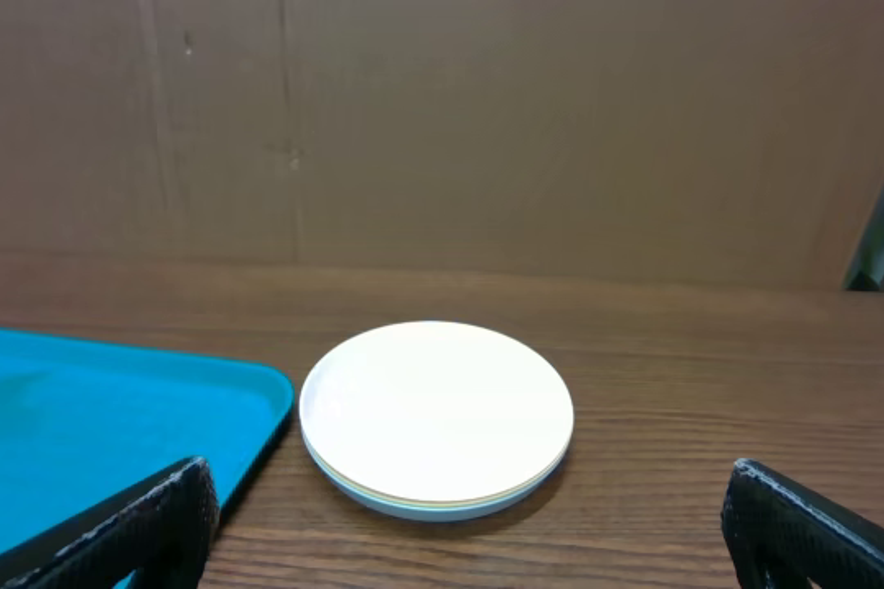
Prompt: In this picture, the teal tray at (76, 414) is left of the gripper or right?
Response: left

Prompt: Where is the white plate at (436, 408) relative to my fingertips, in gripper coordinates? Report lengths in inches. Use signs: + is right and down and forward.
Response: [-0.9, 6.5, 9.6]

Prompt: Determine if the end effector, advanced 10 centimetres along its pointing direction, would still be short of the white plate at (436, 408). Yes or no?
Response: yes

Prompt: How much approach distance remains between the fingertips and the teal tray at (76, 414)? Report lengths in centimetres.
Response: 22.4

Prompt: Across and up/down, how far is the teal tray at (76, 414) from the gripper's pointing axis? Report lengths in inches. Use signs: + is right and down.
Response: [-10.8, 6.2]

